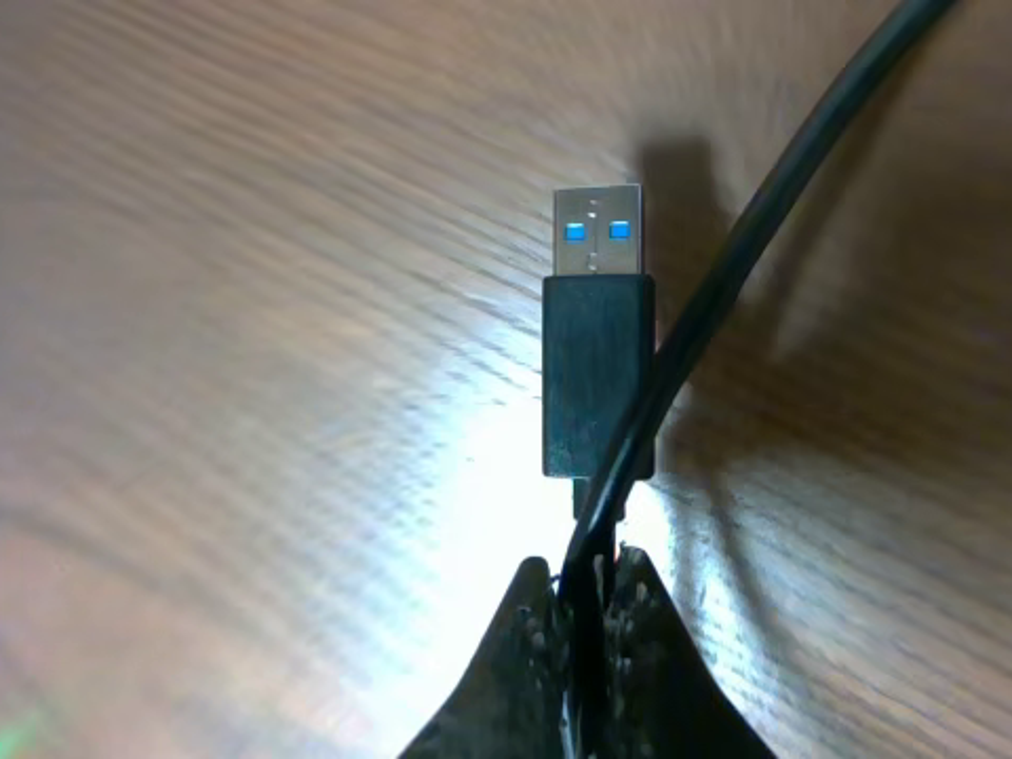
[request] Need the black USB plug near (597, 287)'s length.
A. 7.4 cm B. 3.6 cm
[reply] B.
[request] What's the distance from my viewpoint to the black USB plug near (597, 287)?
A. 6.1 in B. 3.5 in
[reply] B.
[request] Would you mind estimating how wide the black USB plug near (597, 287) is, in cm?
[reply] 1.4 cm
